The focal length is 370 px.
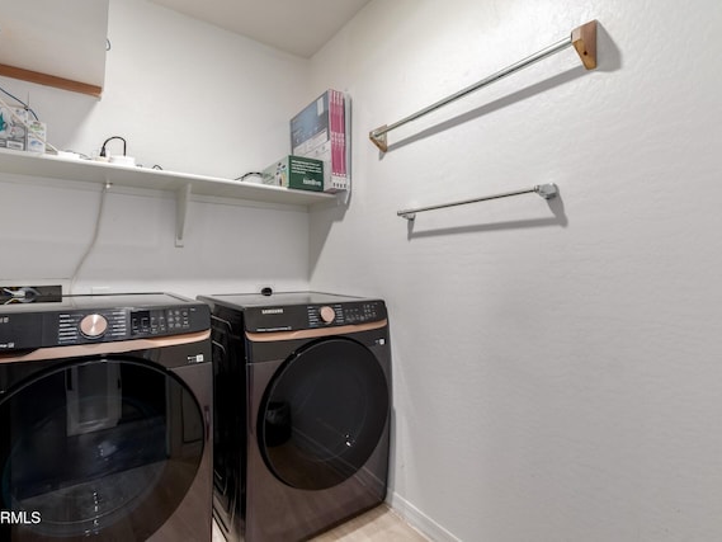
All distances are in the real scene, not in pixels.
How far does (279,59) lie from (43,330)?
201 cm

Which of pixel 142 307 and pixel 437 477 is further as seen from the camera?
pixel 437 477

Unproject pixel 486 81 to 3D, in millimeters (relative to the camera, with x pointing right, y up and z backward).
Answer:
(405, 611, -1202)

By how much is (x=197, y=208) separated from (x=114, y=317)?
104 centimetres

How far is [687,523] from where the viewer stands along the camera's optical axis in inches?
34.3

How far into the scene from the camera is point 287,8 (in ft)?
6.26

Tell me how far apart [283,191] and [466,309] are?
107 cm

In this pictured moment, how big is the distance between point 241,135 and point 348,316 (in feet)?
4.33

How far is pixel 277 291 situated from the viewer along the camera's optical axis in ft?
7.32

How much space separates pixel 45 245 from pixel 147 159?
0.60 metres

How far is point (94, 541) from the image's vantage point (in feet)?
3.44

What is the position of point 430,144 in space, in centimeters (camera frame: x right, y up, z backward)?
(28, 52, -152)

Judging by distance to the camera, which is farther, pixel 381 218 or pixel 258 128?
pixel 258 128

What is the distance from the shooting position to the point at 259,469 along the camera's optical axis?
4.34 ft

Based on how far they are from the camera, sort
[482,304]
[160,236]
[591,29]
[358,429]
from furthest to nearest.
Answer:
[160,236] → [358,429] → [482,304] → [591,29]

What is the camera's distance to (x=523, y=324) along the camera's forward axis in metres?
1.20

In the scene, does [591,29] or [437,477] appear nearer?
[591,29]

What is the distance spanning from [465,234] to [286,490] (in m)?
1.17

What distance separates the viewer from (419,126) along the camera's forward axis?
157 cm

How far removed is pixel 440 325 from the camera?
147 centimetres

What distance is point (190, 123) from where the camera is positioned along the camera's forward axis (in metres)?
1.98

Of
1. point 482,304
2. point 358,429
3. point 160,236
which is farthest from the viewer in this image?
point 160,236

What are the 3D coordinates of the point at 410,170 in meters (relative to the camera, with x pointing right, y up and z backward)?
(0.21, 0.43, -1.61)
